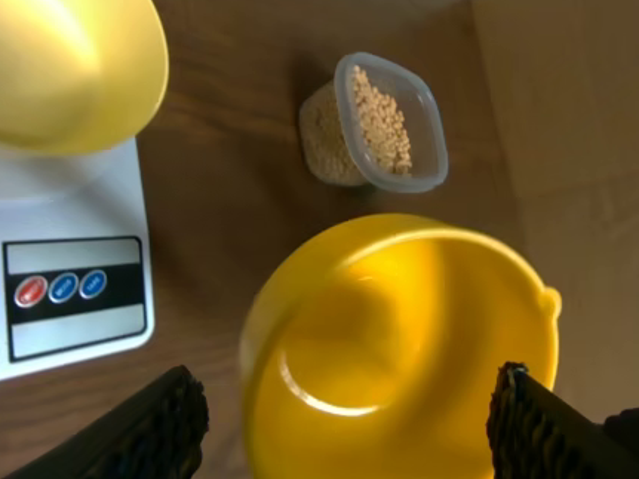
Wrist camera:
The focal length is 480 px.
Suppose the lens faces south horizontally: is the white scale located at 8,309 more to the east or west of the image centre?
east
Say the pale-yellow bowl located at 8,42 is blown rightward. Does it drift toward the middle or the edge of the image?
the middle
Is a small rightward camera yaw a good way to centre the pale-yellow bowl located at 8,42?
no
